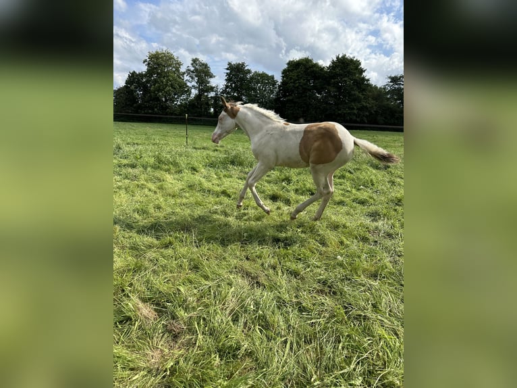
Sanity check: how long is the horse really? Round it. 6 feet.
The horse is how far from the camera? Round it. 11 feet.
